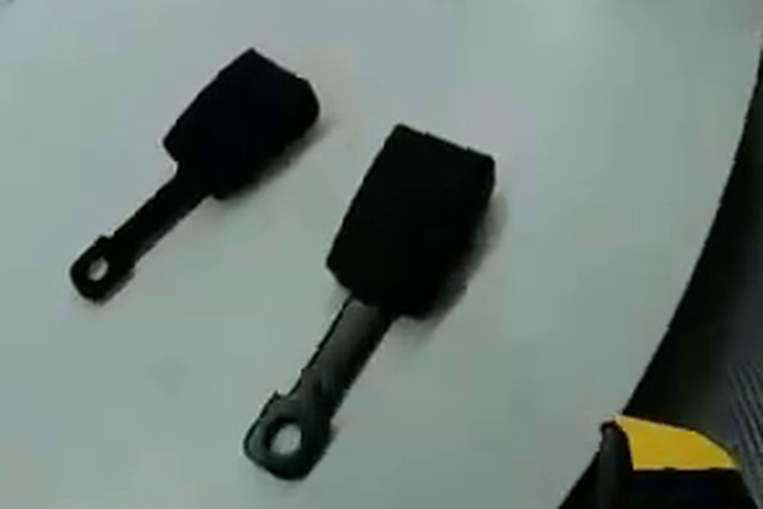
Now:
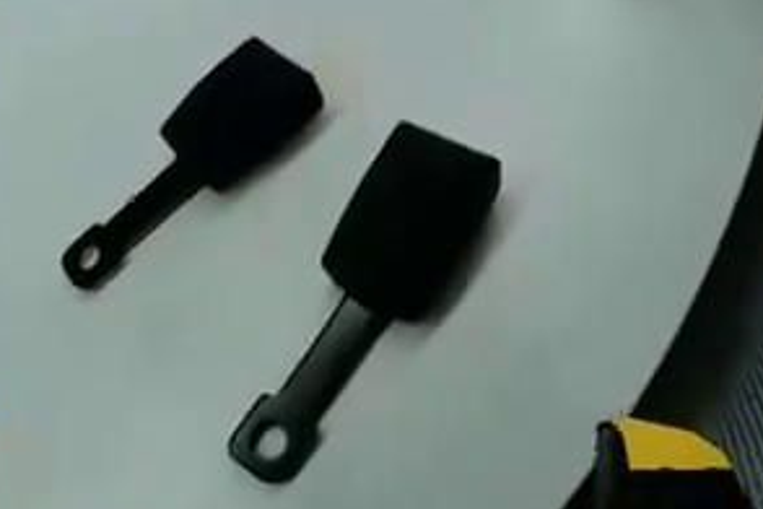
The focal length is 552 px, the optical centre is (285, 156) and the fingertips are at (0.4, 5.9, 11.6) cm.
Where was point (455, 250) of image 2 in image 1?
[455, 247]
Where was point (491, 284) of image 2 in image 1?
[490, 279]
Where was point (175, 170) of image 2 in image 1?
[178, 180]
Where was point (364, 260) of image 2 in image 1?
[367, 261]
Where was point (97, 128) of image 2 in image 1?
[96, 141]
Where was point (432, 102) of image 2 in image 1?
[425, 105]
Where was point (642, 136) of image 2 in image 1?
[627, 130]
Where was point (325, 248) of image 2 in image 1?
[329, 250]
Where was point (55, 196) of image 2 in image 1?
[59, 209]
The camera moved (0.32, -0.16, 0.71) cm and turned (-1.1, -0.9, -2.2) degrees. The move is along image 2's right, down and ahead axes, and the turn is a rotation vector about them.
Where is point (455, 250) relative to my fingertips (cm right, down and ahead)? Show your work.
Match in image 1: (455, 247)
Lens distortion: small
With the camera's turn undone = (455, 247) rotated by (1.1, 0.9, 2.2) degrees = (461, 243)
Shift in y = 243 - 250 = -7 px, too small to triangulate
Depth by eye ≈ 20.6 cm
Right of the camera ≈ 6.6 cm
Down from the camera ≈ 3.7 cm
From the fingertips = (right, down, depth) - fingertips = (6.6, 3.7, 20.6) - (0.4, 5.9, 11.6) = (6.2, -2.2, 9.0) cm
Between the fingers? no
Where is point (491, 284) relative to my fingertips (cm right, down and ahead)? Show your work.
Match in image 1: (490, 279)
Lens distortion: too large to triangulate
Depth by eye ≈ 21.1 cm
Right of the camera ≈ 8.5 cm
Down from the camera ≈ 5.2 cm
From the fingertips = (right, down, depth) - fingertips = (8.5, 5.2, 21.1) - (0.4, 5.9, 11.6) = (8.1, -0.7, 9.5) cm
Between the fingers? no
